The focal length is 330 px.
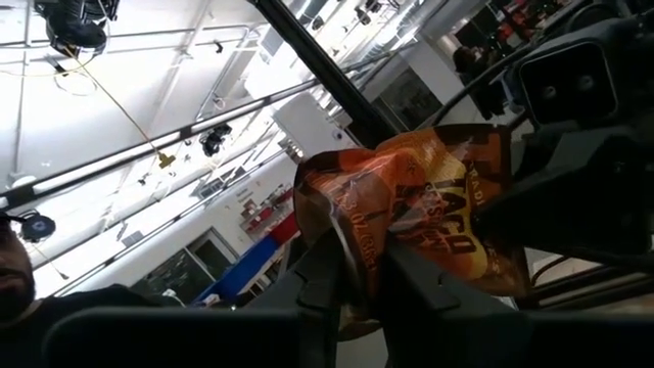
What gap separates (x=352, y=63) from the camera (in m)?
5.11

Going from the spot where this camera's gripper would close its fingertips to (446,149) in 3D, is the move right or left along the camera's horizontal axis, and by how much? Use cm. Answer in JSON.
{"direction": "right", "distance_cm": 3.7}

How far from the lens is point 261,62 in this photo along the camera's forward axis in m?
3.99

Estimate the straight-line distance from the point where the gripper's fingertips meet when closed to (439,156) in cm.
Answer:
5.1

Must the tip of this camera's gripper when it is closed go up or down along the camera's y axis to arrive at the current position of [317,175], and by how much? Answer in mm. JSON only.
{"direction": "up", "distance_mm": 22}

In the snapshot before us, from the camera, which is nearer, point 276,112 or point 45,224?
point 45,224

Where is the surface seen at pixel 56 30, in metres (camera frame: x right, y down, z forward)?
(-1.581, -0.905, 1.913)

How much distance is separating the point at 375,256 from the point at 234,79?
4293 millimetres

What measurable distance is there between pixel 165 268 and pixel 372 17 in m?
4.71

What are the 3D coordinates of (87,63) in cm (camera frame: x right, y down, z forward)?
(-171.1, -86.4, 233.3)

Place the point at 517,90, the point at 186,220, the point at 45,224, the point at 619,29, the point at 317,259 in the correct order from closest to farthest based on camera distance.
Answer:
the point at 317,259 < the point at 619,29 < the point at 517,90 < the point at 45,224 < the point at 186,220

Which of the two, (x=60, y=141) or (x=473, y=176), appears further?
(x=60, y=141)

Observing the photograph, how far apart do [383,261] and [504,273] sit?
78 millimetres

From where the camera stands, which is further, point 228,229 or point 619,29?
point 228,229

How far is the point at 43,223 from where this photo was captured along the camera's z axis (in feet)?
10.87

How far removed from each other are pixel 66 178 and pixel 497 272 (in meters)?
2.66

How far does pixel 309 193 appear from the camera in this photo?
0.339 feet

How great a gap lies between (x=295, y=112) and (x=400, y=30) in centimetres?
219.7

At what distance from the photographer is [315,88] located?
482.0cm

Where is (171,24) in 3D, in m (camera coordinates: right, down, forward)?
(-1.332, -1.372, 2.794)

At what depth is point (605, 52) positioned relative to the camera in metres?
0.17

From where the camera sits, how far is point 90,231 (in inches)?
170.98

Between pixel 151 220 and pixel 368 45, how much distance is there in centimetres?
414.5

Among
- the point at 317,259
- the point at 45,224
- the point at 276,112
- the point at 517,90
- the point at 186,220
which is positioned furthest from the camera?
the point at 186,220

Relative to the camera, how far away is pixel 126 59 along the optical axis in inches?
106.91

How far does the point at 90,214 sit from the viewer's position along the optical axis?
4.04 meters

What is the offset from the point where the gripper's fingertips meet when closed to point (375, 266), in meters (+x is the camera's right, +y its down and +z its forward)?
(0.002, 0.003, -0.020)
